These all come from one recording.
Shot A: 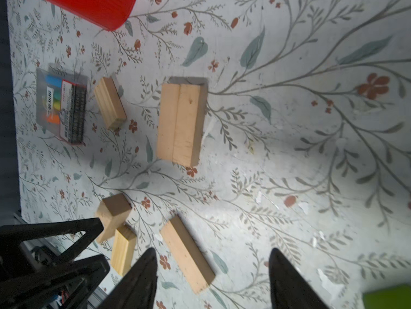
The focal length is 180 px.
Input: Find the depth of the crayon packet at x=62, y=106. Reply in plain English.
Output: Maybe 30.7 centimeters.
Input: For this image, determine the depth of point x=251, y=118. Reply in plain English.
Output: Close to 16.1 centimeters.
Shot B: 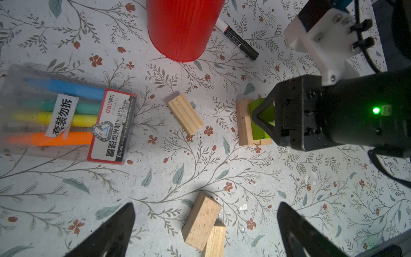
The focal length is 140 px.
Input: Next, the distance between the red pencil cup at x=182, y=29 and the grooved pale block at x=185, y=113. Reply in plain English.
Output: I'd say 10.8 centimeters.
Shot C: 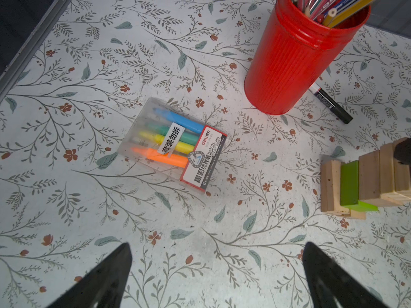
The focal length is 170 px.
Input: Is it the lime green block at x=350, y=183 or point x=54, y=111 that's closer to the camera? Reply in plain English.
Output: That's the lime green block at x=350, y=183.
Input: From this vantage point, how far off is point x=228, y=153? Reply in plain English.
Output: Somewhere near 28.4 centimeters.
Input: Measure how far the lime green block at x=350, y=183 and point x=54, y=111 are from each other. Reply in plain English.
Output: That's roughly 45.4 centimeters.
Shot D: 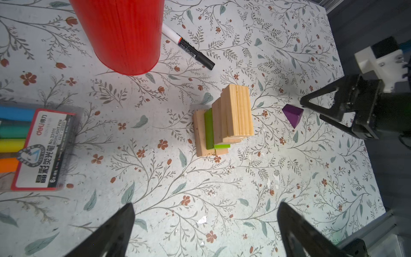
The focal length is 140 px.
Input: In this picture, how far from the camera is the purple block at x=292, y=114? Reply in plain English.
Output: Roughly 35.5 centimeters from the viewpoint.
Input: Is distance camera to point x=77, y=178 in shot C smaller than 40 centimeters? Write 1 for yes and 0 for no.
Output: 1
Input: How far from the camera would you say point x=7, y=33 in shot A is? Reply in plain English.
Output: Estimated at 50.7 centimeters.
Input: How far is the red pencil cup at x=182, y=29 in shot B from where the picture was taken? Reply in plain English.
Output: Around 19.0 centimeters.
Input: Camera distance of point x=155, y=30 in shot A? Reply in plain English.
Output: 21.2 centimeters or so.
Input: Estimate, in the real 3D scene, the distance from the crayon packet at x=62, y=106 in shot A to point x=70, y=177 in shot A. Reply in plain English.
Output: Roughly 12.3 centimeters in a straight line.
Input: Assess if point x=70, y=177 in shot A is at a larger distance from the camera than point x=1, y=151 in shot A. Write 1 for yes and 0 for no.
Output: 0
